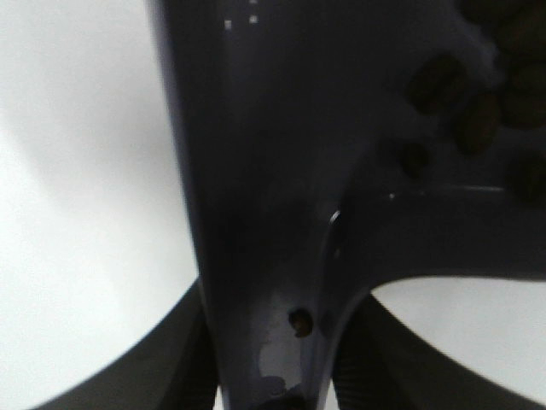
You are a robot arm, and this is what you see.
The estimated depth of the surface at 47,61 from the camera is 0.104 m.
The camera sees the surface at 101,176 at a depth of 0.128 m.
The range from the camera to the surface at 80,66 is 0.104 m.
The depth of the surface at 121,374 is 0.067 m.
